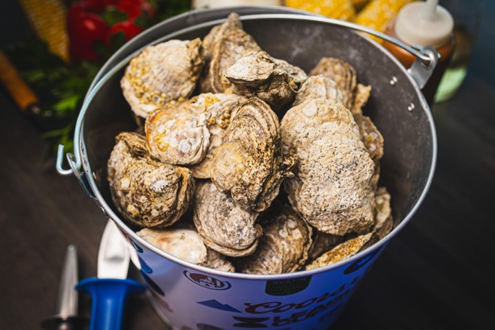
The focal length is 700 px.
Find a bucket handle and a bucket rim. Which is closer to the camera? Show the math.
Bucket handle: at (416, 71), depth ≈ 52.9 cm
Bucket rim: at (247, 275), depth ≈ 41.5 cm
Compare the depths: 41.5 < 52.9
Answer: bucket rim
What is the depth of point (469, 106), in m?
0.727
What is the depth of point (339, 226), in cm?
48.5
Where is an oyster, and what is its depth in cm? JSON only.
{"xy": [328, 168], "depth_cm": 47.1}
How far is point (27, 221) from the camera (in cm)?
67.3
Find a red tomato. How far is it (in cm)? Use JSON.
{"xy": [84, 31], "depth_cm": 72.7}
